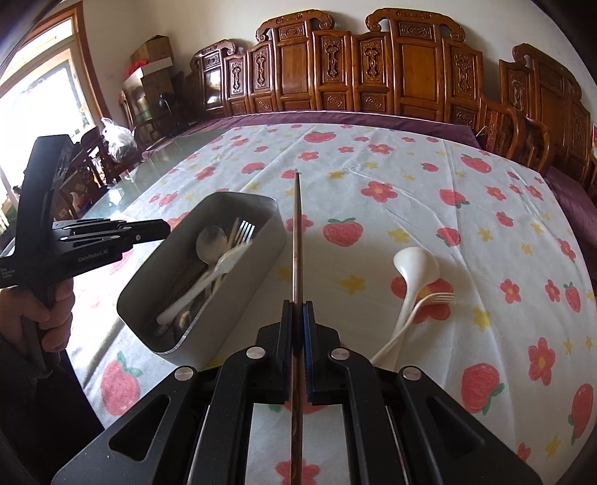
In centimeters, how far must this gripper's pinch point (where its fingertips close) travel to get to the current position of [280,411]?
10.2

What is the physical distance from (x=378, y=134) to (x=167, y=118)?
1.759 meters

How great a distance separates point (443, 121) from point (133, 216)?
4.313 feet

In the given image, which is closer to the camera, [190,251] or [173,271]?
[173,271]

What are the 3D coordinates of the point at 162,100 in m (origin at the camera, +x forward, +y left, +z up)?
(1.281, 1.052, 1.184)

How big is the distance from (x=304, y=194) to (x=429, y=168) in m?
0.250

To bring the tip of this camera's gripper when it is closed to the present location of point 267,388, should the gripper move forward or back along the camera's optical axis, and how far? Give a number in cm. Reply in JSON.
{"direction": "back", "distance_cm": 6.3}

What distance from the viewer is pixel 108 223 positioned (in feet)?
0.578

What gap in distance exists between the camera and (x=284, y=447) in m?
0.136

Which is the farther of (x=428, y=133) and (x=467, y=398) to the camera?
(x=428, y=133)

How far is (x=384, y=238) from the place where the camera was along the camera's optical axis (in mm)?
268

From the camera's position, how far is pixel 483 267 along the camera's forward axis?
0.689 feet

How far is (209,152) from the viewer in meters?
0.592

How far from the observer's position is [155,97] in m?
1.305

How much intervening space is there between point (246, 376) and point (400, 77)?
130.3 cm

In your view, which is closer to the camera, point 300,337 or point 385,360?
point 300,337

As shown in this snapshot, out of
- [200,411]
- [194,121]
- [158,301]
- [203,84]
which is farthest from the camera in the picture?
[194,121]

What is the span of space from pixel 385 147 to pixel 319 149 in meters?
0.147

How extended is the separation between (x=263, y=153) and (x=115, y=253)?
43.6 centimetres

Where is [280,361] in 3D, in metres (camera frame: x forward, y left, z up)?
(0.077, 0.006, -0.040)

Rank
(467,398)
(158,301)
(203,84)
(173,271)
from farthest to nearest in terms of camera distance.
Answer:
(203,84), (173,271), (158,301), (467,398)

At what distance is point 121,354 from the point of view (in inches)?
8.10

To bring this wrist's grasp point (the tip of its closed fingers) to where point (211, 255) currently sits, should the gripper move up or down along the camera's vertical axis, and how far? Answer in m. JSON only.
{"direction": "up", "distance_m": 0.032}

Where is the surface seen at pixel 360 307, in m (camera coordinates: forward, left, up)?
(0.214, -0.062, -0.054)

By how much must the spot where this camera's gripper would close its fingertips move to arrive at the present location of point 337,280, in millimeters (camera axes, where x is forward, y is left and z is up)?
(110, -41, 7)

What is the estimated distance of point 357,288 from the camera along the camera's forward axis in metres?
0.229

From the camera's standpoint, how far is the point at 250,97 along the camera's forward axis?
127.7 centimetres
